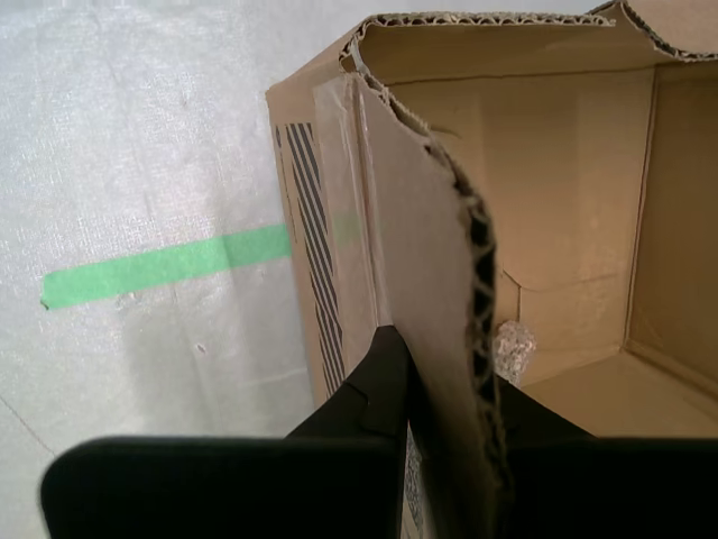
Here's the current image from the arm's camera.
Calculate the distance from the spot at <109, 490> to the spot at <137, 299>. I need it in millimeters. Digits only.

224

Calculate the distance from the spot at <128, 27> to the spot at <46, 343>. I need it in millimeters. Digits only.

170

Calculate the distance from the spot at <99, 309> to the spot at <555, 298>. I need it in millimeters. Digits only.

276

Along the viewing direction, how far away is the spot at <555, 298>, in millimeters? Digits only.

298

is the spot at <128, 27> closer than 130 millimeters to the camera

no

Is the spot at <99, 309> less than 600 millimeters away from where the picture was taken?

yes

